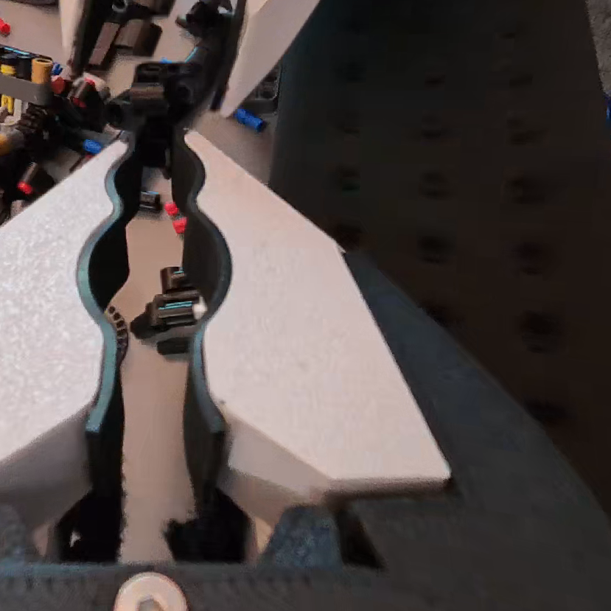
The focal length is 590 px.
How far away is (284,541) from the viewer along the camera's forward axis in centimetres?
6.3

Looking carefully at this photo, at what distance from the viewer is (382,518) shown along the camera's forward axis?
0.068 metres

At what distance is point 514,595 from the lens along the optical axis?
6.6 cm

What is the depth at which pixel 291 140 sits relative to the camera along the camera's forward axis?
194 millimetres

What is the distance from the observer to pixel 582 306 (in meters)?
0.177

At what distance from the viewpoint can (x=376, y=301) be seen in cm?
9.2

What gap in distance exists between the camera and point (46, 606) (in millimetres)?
51

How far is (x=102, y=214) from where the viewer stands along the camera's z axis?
0.316ft

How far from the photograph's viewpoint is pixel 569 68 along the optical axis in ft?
0.667
